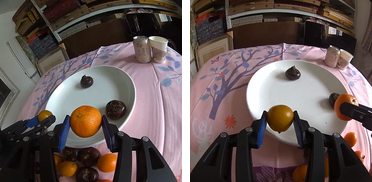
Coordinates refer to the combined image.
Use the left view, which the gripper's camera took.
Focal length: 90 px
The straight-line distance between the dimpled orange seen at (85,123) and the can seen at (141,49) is 28 centimetres.
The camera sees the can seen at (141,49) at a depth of 22 centimetres.
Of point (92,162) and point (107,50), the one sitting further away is point (107,50).
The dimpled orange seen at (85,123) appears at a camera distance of 10 centimetres.
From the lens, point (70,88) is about 30 centimetres away.
